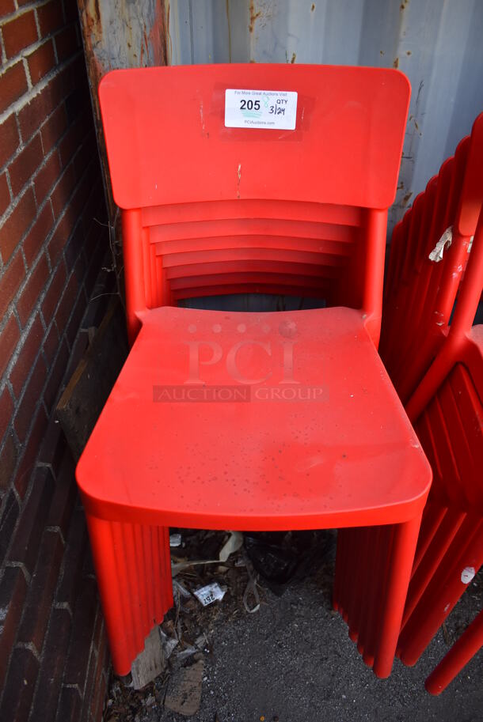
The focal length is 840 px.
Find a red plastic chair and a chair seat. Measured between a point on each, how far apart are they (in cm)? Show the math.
Red plastic chair: at (248, 368), depth ≈ 122.9 cm
Chair seat: at (252, 425), depth ≈ 112.9 cm
Offset in the image plane ≈ 7.7 cm
Depth offset = 122.9 - 112.9 = 10.0 cm
Straight-line distance = √(offset in the image plane² + depth offset²) = √(7.7² + 10.0²) = 12.6 cm
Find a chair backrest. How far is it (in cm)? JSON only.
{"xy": [253, 183], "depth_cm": 130.7}
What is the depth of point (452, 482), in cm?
124.0
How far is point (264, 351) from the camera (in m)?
1.26
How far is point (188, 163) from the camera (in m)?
1.28
